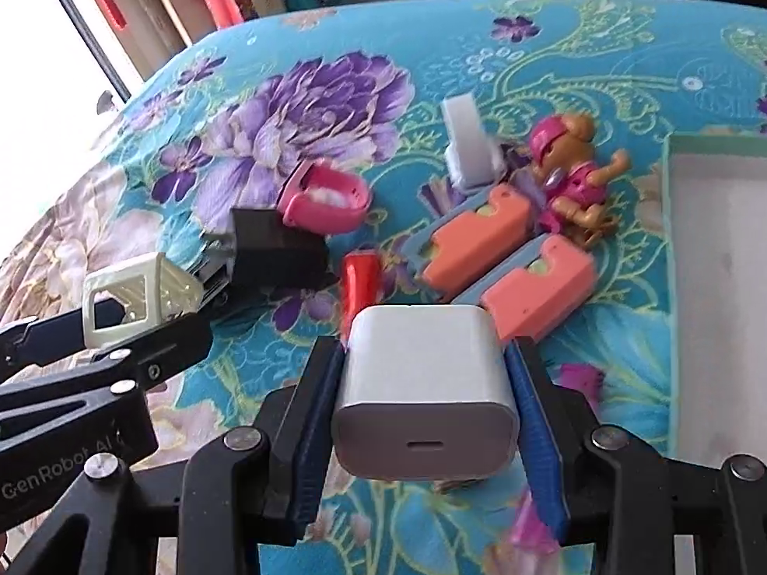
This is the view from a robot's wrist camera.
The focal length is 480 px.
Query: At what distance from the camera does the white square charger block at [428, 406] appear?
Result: 9.2 centimetres
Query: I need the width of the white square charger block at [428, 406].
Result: 3.6 centimetres
